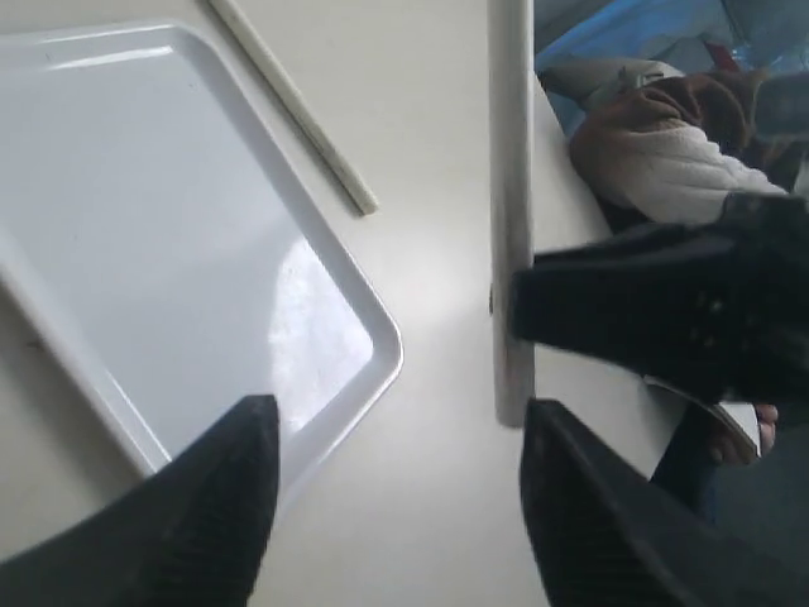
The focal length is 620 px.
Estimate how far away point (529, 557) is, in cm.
44.1
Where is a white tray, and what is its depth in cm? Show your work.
Location: (172, 259)
Endpoints: (22, 36), (308, 471)
Size in pixels = sqrt((308 - 22)^2 + (471 - 36)^2) = 521 px
Real size ≈ 26.4 cm
Depth = focal length * real size / size in pixels = 620 * 26.4 / 521 = 31.4 cm
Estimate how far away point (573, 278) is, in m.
0.170
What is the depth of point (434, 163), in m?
0.554
